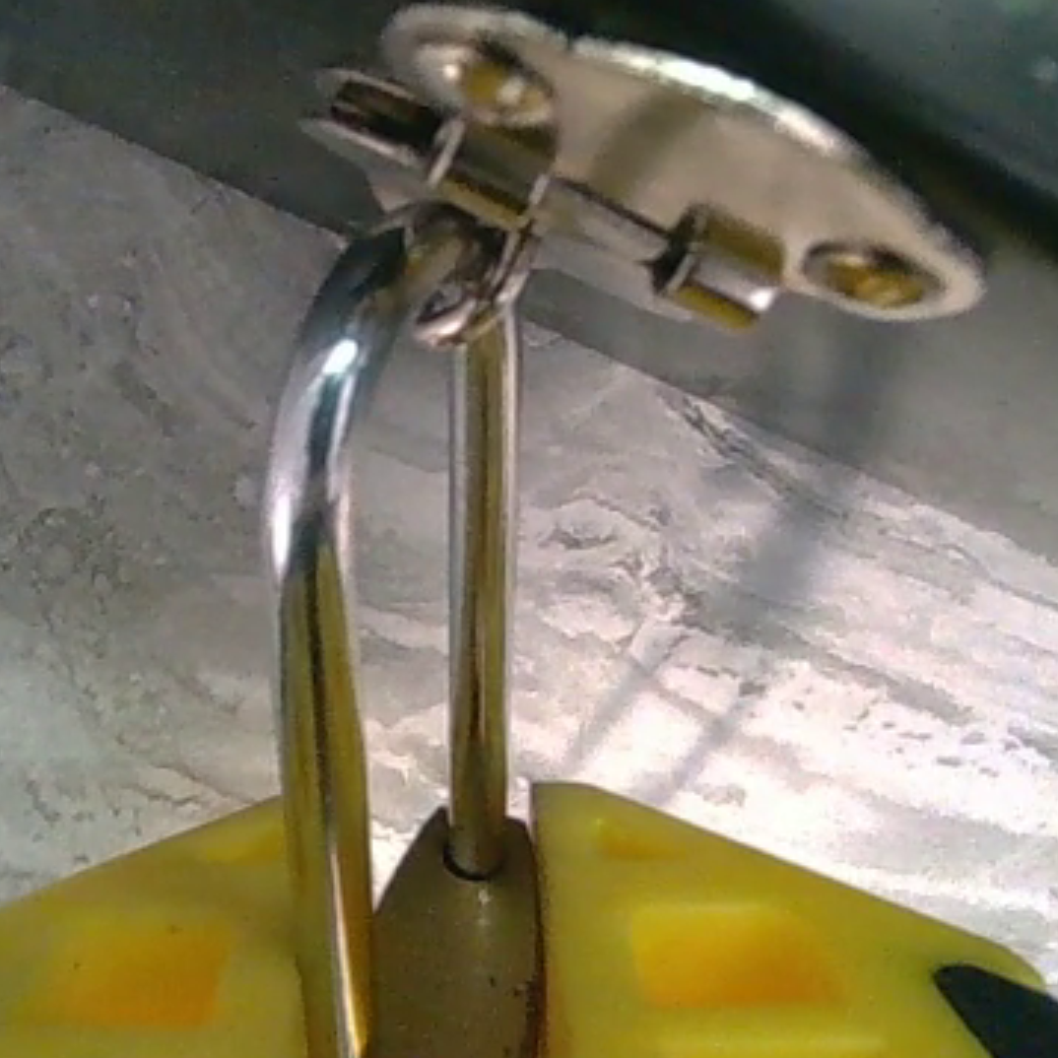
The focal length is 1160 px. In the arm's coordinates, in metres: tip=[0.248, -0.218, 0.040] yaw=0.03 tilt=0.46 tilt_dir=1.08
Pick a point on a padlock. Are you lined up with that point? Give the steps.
Padlock: pixel (447, 1024)
Where the gripper would land: (426, 854)
Gap right in the picture: about -0.004 m
Gap up in the picture: about -0.002 m
Picture right, in the arm's axes = (cos(yaw), sin(yaw)) = (cos(0.03), sin(0.03)) = (1.000, 0.030)
Picture up, in the arm's axes = (-sin(yaw), cos(yaw)) = (-0.030, 1.000)
Move = gap right * picture right + gap up * picture up = -0.004 * (1.000, 0.030) + (-0.002) * (-0.030, 1.000) = (-0.004, -0.002) m
Goal = tip + move = (0.248, -0.218) + (-0.004, -0.002) = (0.244, -0.220) m
Distance to move = sqrt((-0.004)^2 + (-0.002)^2) = 0.004 m
Lined up (within 0.02 m)? 0.004 < 0.02, so yes
